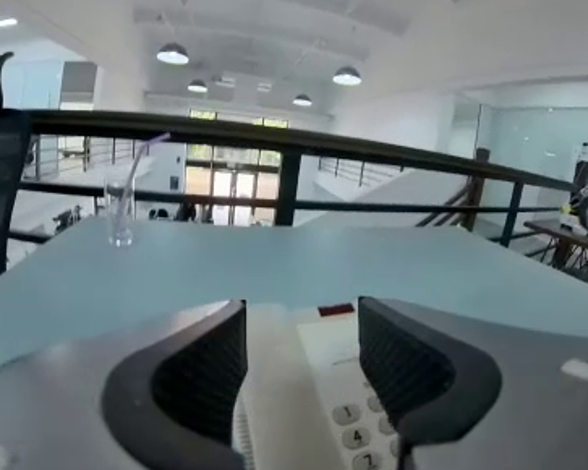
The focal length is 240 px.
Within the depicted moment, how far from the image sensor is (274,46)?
4.70m

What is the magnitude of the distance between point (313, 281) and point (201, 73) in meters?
6.94

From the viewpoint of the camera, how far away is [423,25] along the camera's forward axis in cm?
307.1

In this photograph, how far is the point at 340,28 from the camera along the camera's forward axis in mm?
3784

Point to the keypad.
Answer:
(358, 440)

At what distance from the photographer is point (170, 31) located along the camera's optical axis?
404.9 cm

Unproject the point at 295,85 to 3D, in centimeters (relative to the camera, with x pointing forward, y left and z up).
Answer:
(565.4, -2.8, 396.2)

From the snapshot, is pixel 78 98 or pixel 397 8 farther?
pixel 78 98

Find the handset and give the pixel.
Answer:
(289,449)

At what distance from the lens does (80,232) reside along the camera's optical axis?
446 millimetres

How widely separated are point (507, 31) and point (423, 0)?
5.151ft

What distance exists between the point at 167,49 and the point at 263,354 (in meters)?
4.42

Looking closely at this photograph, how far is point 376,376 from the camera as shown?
0.295 feet

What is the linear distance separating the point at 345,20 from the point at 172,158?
19.507 feet

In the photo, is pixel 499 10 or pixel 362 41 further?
pixel 362 41

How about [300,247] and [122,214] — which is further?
[300,247]

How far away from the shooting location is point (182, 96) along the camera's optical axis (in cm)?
569.0

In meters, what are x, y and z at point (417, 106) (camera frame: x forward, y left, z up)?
(3.845, -2.359, 2.351)

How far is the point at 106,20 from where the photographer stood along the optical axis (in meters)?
2.73
